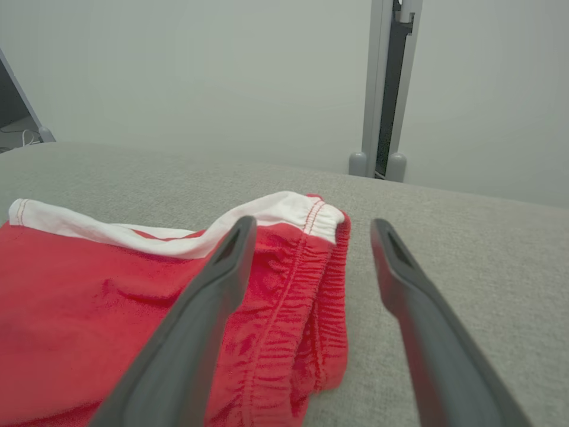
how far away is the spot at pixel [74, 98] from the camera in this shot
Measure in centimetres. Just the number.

90.8

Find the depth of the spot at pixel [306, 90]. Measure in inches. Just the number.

25.1

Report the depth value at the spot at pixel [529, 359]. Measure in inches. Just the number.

5.4

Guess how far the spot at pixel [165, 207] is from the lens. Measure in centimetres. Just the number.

29.6

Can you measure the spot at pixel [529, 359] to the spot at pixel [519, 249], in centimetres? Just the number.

10.4

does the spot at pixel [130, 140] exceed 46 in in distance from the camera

No.

